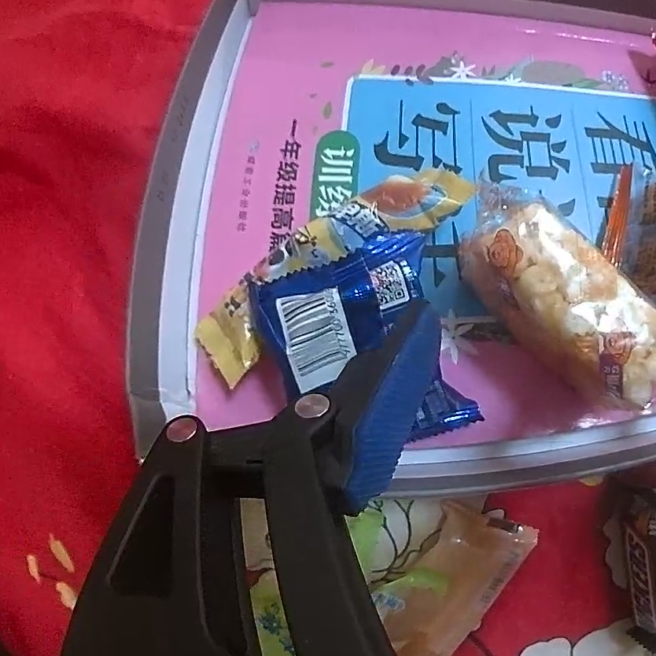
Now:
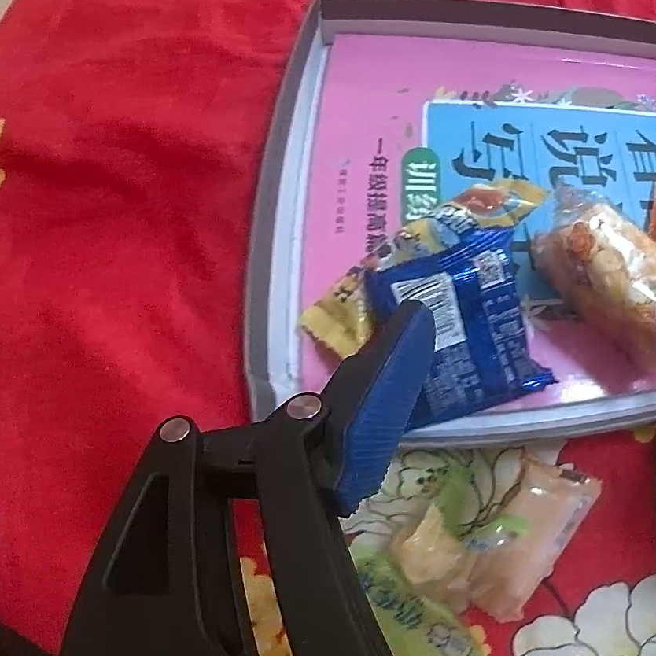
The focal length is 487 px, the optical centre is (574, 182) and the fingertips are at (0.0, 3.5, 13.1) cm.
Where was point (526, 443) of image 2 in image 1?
[447, 485]
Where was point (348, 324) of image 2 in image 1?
[234, 342]
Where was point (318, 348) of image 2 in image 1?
[210, 365]
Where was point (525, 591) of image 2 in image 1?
[448, 646]
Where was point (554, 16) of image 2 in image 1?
out of view
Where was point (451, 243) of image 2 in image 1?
[353, 248]
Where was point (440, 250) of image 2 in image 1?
[341, 257]
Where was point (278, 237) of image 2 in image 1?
[174, 235]
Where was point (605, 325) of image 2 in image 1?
[542, 353]
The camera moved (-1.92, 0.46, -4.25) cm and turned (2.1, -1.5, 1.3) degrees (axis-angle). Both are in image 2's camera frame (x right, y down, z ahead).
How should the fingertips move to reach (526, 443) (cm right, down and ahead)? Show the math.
In image 1: (447, 485)
Lens distortion: too large to triangulate
Estimated depth ≈ 18.5 cm
Right of the camera ≈ -2.0 cm
Down from the camera ≈ 11.1 cm
Offset = (right, down, depth) - fingertips = (-2.0, 11.1, 18.5) - (0.0, 3.5, 13.1) = (-2.0, 7.6, 5.4) cm
Between the fingers? no
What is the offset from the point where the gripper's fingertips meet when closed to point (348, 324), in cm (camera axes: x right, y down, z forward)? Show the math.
In image 1: (234, 342)
Lens distortion: too large to triangulate
Estimated depth ≈ 16.8 cm
Right of the camera ≈ -8.8 cm
Down from the camera ≈ 5.5 cm
Offset = (right, down, depth) - fingertips = (-8.8, 5.5, 16.8) - (0.0, 3.5, 13.1) = (-8.8, 2.0, 3.7) cm
Between the fingers? no
